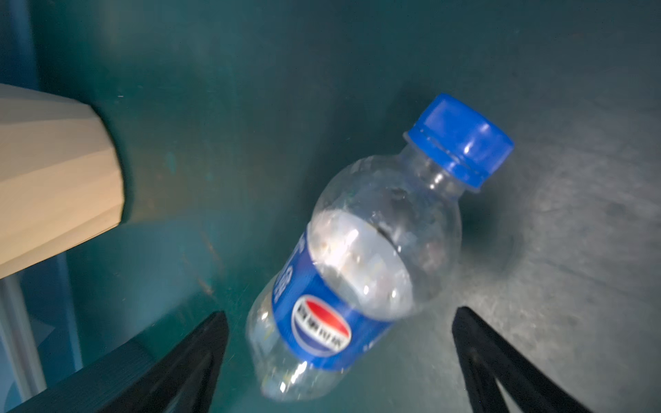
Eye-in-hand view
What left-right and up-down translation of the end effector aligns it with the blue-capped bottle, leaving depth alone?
right: 0.2 cm, up: 0.9 cm

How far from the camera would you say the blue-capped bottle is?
around 8.8 cm

